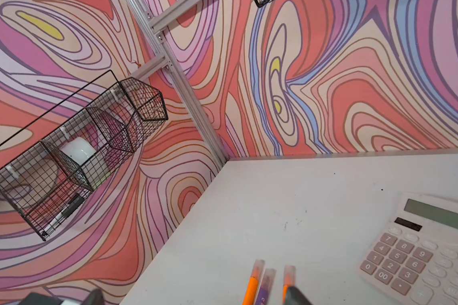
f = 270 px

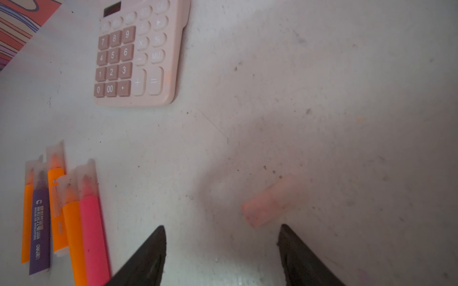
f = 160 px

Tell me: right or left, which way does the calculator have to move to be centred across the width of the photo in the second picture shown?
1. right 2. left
1

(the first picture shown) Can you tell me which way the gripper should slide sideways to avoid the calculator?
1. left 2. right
1

